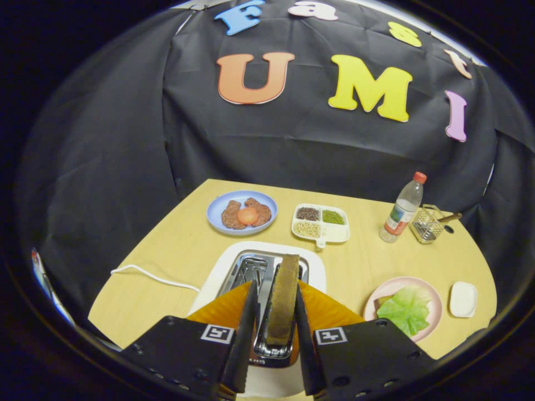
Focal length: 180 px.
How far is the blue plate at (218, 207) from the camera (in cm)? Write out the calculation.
Actual span ≈ 21.2 cm
Opposite edges: (206, 212), (277, 212)
Span in the image = 277 − 206 = 71 px
Depth = focal length × actual span ÷ span in the image = 180 × 21.2 ÷ 71 = 53.7 cm
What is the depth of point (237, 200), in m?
0.565
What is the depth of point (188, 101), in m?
0.569
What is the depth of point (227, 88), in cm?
55.5
